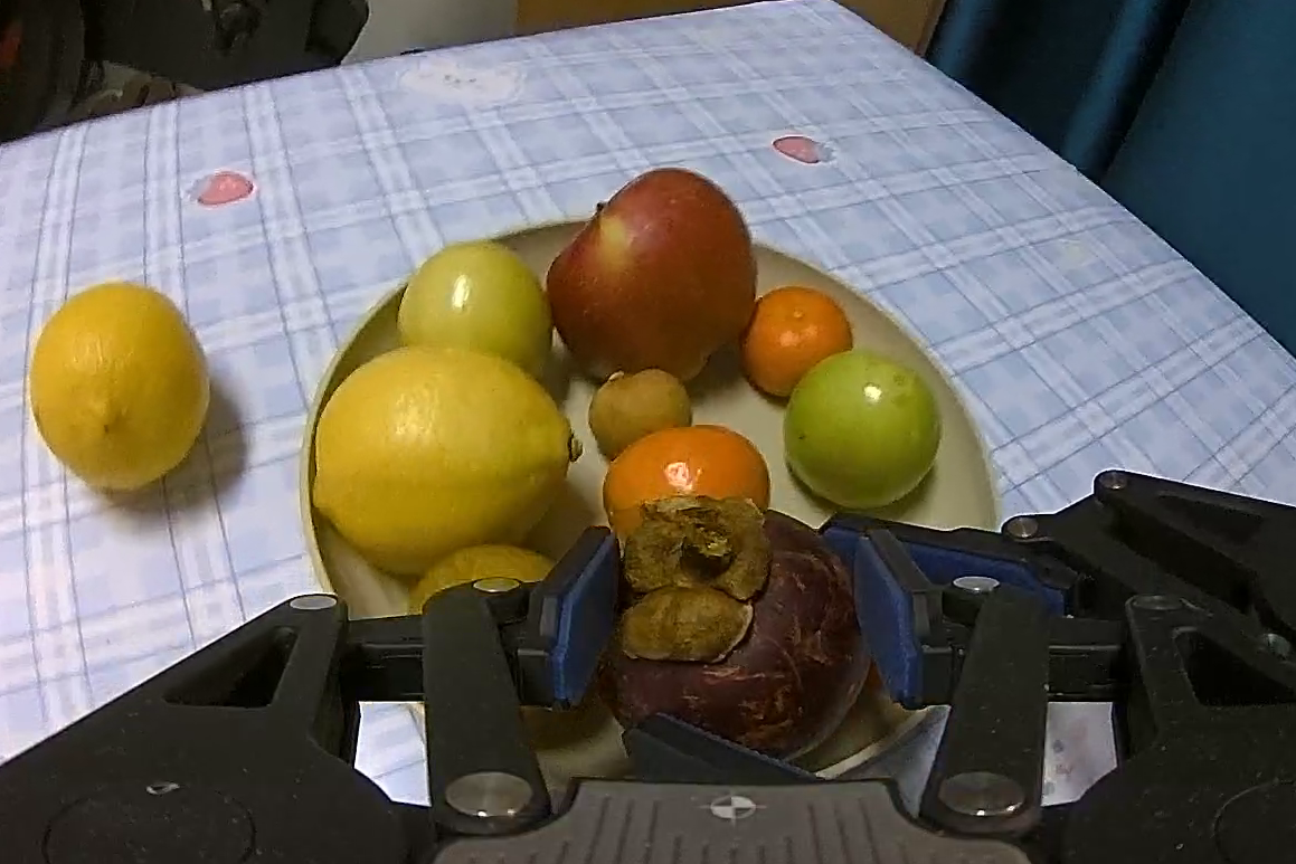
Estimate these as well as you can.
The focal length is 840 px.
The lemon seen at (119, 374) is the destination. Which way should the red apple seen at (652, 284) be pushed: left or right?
left
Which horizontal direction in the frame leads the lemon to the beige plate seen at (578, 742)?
right
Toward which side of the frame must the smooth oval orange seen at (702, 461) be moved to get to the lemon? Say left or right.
left
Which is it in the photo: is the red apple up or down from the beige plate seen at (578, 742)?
up
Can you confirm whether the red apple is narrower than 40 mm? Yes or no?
No
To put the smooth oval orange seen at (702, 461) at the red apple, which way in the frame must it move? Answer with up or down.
up
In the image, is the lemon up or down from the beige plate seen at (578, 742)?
up
